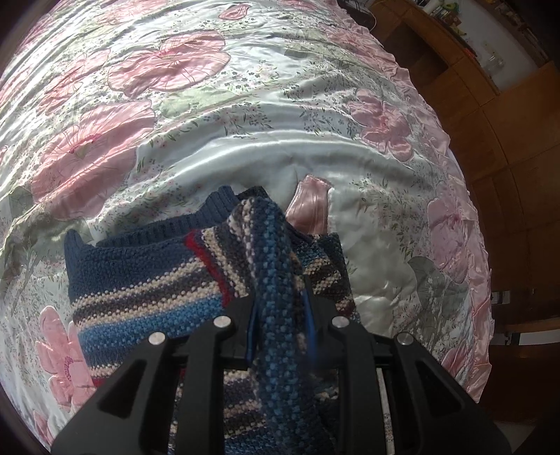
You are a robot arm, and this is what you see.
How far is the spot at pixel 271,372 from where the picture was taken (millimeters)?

81 millimetres

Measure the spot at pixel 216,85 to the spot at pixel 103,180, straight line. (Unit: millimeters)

193 millimetres

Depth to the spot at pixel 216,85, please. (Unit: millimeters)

239 millimetres

